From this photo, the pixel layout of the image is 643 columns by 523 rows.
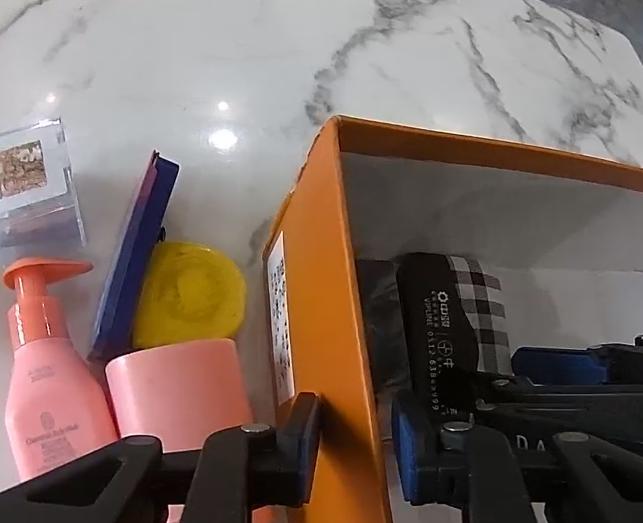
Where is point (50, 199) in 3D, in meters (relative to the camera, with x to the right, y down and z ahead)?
(-0.109, -0.025, 0.192)

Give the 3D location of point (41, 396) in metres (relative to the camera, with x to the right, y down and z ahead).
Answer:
(-0.101, 0.047, 0.166)

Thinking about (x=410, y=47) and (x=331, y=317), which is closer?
(x=331, y=317)

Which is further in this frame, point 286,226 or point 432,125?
point 432,125

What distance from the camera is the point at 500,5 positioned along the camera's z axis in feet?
1.39

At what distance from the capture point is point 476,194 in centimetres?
20.7

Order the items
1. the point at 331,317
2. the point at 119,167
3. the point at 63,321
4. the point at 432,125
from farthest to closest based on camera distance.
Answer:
1. the point at 432,125
2. the point at 119,167
3. the point at 63,321
4. the point at 331,317

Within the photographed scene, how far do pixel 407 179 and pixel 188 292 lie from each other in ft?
0.33

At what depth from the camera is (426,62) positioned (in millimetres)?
353

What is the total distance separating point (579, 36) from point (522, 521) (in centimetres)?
51.6

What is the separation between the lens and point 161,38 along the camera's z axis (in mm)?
296

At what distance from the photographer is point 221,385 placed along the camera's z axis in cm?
17.8

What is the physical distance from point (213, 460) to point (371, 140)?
114mm

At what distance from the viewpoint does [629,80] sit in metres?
0.45

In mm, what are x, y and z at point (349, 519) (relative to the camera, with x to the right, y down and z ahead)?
(7, 69, 131)

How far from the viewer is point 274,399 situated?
22.5 cm

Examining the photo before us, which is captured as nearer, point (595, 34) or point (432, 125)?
point (432, 125)

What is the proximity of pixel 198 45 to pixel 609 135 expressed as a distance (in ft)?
1.08

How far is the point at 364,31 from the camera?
0.35 m

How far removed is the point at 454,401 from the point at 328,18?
0.874ft

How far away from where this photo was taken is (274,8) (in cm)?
33.4

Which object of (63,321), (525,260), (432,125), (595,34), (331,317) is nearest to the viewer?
(331,317)

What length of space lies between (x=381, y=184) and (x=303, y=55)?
167 mm
